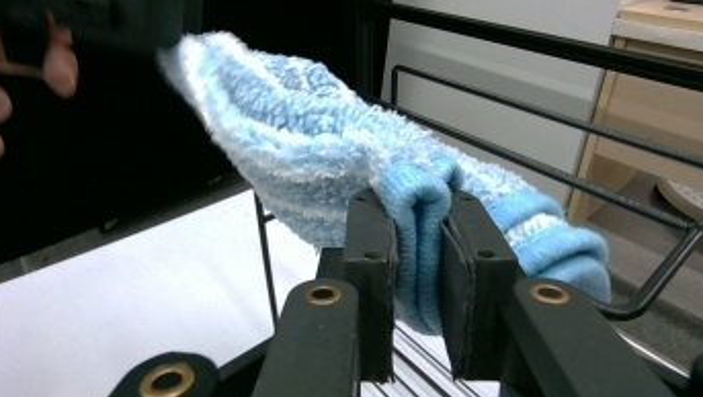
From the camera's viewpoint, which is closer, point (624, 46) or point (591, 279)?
point (591, 279)

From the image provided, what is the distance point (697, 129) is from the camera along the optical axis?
110.3 cm

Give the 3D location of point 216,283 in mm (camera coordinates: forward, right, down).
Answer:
(495, -147, 93)

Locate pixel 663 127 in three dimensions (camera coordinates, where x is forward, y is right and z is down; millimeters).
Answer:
(1165, 850, -193)

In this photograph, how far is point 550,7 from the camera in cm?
122.8

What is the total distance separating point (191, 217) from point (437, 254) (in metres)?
0.56

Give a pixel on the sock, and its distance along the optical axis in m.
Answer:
(349, 154), 0.115 m

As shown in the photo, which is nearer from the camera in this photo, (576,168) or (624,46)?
(624,46)

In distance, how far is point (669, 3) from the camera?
45.34 inches

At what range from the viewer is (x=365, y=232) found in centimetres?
8.5

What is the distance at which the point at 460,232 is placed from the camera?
8.5 cm

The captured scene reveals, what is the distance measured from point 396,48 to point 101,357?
155.4cm

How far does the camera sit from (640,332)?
116.0cm

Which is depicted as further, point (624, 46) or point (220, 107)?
point (624, 46)

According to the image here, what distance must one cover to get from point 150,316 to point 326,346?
0.46 meters

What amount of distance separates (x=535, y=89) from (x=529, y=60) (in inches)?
3.53

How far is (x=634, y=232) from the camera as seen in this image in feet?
4.94

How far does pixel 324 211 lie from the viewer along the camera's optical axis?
137 mm
